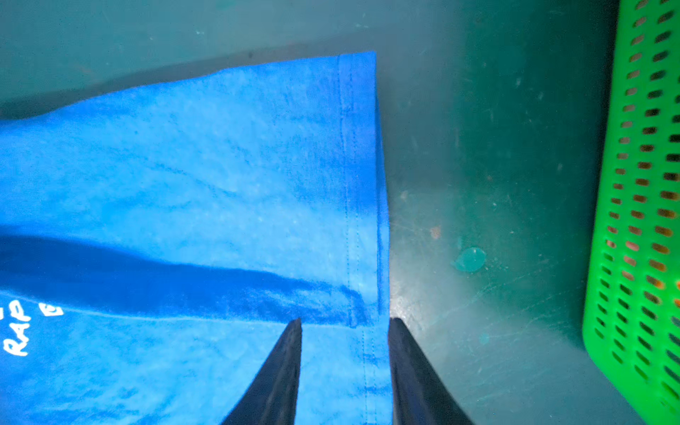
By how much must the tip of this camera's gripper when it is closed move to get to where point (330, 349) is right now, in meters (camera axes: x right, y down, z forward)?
(-0.005, 0.045, 0.068)

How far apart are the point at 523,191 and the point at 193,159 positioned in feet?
0.656

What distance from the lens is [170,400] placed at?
0.167 meters

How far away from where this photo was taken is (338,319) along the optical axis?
156 mm

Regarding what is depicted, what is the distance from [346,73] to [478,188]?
10.1 cm

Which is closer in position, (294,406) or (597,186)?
(294,406)

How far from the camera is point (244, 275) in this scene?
0.500ft

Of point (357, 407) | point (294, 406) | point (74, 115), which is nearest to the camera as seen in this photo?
point (294, 406)

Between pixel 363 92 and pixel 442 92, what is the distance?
46mm

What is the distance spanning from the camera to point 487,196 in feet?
0.479

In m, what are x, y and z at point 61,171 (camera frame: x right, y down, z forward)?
(-0.166, -0.016, 0.141)

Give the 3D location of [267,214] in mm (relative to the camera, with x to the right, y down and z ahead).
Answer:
(-45, 8, 146)

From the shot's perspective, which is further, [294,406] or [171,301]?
[171,301]

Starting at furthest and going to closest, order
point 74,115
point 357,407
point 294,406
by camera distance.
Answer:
point 357,407
point 74,115
point 294,406

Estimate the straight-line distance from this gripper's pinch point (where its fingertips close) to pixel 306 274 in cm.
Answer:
6.2

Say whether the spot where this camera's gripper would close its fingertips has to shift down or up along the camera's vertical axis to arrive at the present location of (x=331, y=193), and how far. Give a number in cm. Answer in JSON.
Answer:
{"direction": "up", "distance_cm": 5.4}

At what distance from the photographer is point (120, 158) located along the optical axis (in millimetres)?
140

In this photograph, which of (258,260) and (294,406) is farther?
(258,260)

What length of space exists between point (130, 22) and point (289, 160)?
111 mm

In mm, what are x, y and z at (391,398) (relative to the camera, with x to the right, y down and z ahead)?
(36, 131, 167)

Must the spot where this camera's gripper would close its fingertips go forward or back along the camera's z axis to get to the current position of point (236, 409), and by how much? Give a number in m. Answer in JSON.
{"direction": "back", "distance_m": 0.037}

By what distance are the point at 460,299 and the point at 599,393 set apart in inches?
4.84

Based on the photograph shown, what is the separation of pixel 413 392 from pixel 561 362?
174 mm

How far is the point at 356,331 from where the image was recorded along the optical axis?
161mm

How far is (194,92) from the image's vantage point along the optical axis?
13.4 centimetres

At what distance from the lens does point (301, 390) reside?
167 millimetres

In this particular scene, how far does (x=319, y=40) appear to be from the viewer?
13.2cm
